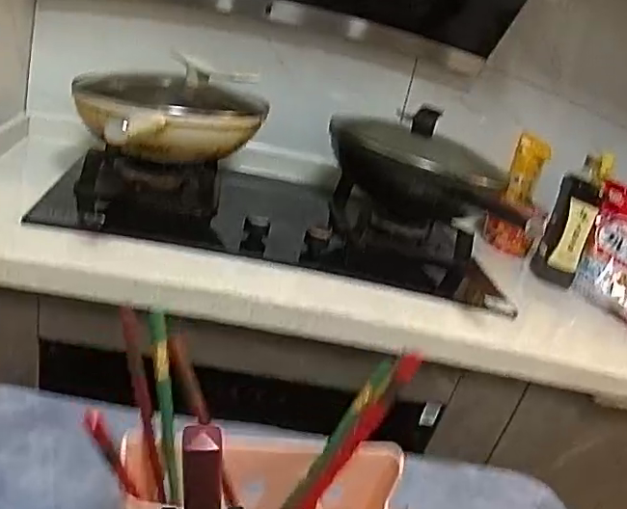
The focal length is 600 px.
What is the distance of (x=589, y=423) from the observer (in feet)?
2.953

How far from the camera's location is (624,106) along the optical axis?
1.301m

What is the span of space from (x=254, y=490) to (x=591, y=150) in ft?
4.198

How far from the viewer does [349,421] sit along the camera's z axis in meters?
0.366

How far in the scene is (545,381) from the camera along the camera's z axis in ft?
2.735

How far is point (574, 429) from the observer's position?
900 mm

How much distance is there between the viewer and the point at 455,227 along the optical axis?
102.2 centimetres

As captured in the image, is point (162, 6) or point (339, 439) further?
point (162, 6)

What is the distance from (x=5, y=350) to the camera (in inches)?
28.90

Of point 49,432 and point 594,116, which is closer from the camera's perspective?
point 49,432

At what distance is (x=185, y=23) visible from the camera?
3.729 feet

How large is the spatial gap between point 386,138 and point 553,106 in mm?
590

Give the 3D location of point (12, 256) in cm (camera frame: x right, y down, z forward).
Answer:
(-36.9, -0.7, 67.0)

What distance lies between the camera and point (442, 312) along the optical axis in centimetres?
84.5

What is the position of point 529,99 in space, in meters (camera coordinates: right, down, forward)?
(0.500, -0.367, 1.278)

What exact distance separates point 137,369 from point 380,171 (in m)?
0.667

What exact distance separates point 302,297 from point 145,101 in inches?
14.30

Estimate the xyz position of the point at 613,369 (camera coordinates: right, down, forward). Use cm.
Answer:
(49.1, 15.8, 86.0)

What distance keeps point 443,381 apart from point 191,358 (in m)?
0.360

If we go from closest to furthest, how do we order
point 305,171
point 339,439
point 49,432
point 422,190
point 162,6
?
point 339,439, point 49,432, point 422,190, point 162,6, point 305,171

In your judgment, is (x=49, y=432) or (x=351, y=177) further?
(x=351, y=177)

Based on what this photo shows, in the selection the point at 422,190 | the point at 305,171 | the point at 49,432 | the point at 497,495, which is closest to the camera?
the point at 49,432

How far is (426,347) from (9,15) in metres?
0.915
